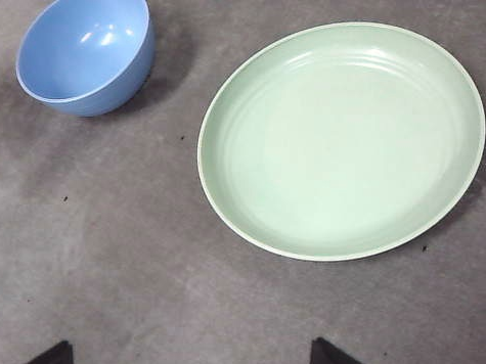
**The plate located at 342,138: how wide?
Options: 19.9 centimetres | 165.5 centimetres | 81.7 centimetres | 40.3 centimetres**
19.9 centimetres

**depth of the plate located at 342,138
Options: 21.4 centimetres | 36.1 centimetres**
36.1 centimetres

**For this image, determine the depth of the bowl located at 88,53.
Options: 48.2 centimetres | 22.3 centimetres | 70.9 centimetres | 32.8 centimetres**
48.2 centimetres

